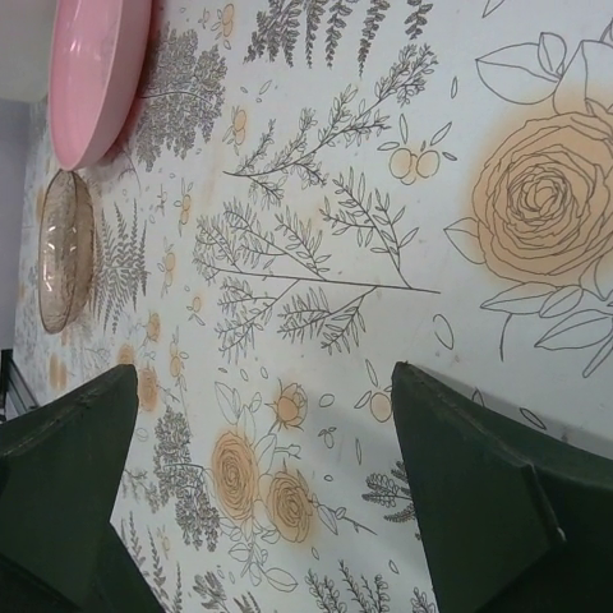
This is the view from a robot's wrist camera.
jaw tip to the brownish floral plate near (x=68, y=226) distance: 38.5 centimeters.
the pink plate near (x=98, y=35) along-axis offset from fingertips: 35.8 centimeters.
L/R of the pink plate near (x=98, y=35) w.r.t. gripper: Left.
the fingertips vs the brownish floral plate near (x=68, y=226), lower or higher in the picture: Lower.
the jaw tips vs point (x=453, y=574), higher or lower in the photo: Higher.
